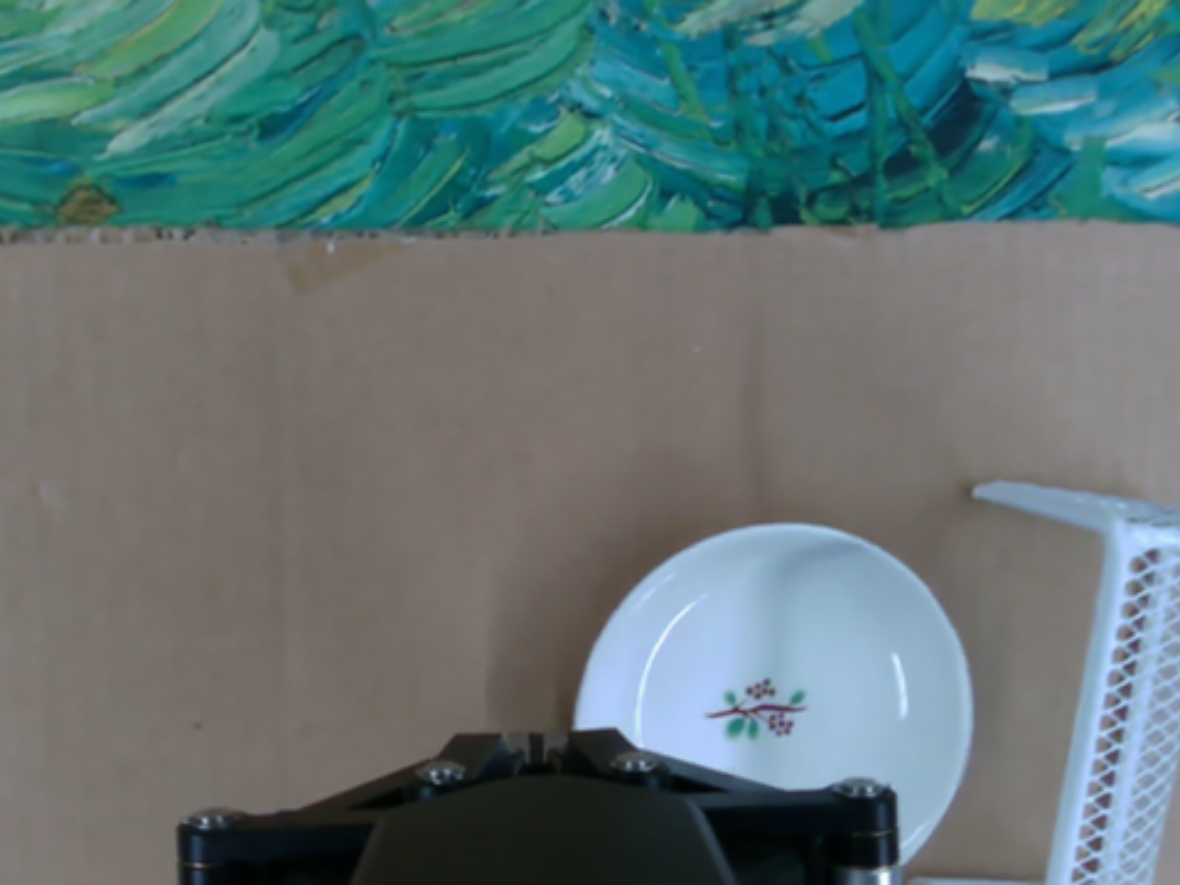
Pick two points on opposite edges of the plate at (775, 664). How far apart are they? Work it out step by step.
Physical size ≈ 9.7 cm
Edge pixels: (630, 597), (970, 734)
Size in the image = √((970 - 630)² + (734 - 597)²) = 367 px
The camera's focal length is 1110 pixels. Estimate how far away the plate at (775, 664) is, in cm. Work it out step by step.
Depth = focal length × physical size / size in the image = 1110 × 9.7 / 367 = 29.3 cm
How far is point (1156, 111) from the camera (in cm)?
30.3
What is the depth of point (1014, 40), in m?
0.296
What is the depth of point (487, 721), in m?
0.294
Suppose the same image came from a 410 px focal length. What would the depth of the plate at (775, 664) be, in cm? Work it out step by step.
Depth = focal length × physical size / size in the image = 410 × 9.7 / 367 = 10.8 cm
